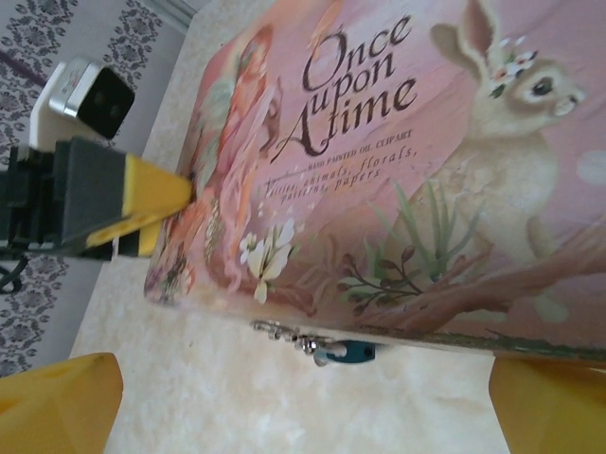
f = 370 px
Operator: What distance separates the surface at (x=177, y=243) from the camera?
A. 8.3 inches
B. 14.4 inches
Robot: A.
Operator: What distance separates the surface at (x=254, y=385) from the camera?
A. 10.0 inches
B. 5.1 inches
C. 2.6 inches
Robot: A.
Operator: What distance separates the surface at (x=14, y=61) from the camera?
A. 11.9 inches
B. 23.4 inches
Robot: B.
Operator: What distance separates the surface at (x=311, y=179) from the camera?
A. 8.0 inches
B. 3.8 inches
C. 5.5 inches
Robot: C.
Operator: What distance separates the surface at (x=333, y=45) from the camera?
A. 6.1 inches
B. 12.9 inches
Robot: A.
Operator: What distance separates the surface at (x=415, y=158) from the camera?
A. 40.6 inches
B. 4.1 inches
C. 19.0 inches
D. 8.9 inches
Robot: B.
